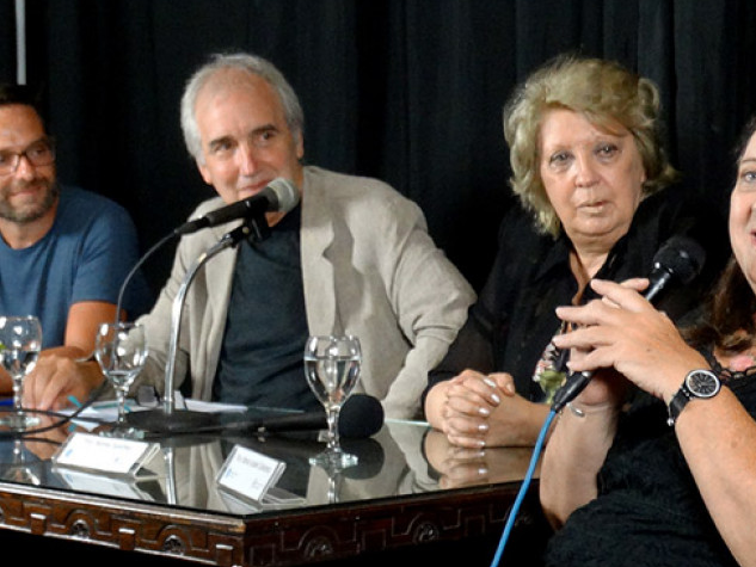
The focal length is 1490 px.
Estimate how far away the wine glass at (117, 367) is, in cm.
236.7
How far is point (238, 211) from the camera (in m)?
2.449
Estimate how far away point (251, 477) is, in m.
1.693
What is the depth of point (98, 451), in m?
1.887
